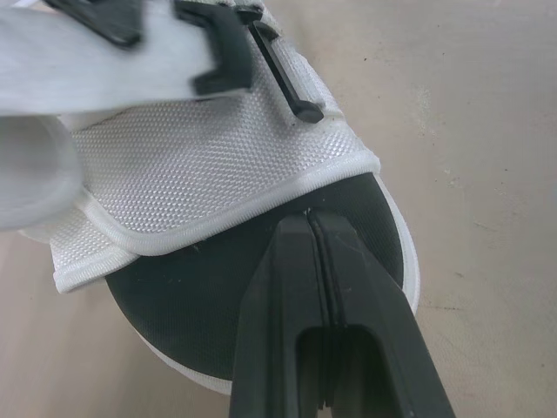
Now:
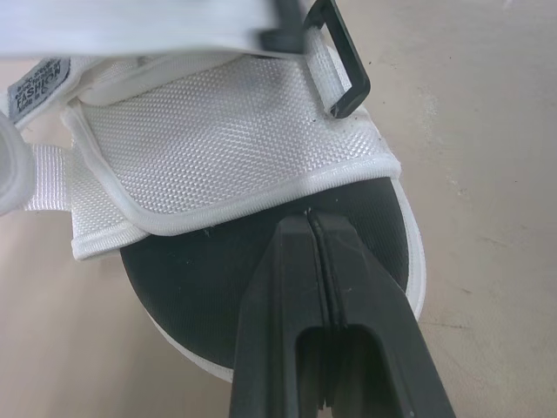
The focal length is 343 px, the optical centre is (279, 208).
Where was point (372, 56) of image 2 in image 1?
[368, 53]
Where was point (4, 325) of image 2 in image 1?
out of view
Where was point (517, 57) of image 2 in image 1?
[507, 51]
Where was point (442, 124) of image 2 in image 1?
[435, 116]
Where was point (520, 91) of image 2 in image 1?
[510, 84]
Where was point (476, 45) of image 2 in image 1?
[468, 41]
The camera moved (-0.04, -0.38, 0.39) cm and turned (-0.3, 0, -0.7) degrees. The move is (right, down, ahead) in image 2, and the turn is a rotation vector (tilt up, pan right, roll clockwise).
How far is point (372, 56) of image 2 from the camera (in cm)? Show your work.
In image 1: (368, 53)
Lens distortion: small
With the camera's turn undone = (368, 53) rotated by (0.3, 0, 0.7) degrees = (370, 52)
Shift in y = 52 − 56 = -4 px, too small to triangulate
Depth by eye ≈ 16.3 cm
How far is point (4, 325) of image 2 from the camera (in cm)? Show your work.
In image 1: out of view, so can't triangulate
Depth by eye ≈ 15.6 cm
